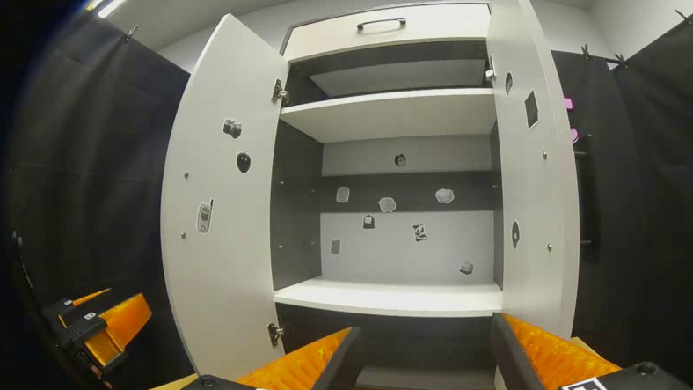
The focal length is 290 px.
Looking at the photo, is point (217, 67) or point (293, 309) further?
point (293, 309)

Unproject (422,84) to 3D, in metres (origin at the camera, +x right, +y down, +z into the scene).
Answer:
(0.196, -0.355, 0.707)

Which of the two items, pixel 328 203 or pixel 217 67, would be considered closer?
pixel 217 67

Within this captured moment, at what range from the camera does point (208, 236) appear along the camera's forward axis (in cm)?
41.8

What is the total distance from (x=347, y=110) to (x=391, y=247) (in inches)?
17.24

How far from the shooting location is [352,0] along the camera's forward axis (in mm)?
1627

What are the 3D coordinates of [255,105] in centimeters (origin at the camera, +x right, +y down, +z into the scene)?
(-19.1, -19.9, 51.7)

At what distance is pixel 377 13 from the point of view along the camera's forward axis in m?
0.550

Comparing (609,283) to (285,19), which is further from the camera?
(285,19)

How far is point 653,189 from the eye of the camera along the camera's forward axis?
524mm

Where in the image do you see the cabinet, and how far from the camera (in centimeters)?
(391, 144), 79.9 centimeters

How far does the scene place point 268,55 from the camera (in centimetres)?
52.4

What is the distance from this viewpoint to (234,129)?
1.539 feet

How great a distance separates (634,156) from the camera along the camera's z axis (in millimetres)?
599

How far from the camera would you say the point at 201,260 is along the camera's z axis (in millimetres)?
398

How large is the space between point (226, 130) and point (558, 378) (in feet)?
1.722

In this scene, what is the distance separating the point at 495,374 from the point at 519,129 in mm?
536

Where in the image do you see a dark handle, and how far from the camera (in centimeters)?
(381,22), 54.0 centimeters

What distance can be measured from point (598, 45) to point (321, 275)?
2139 millimetres
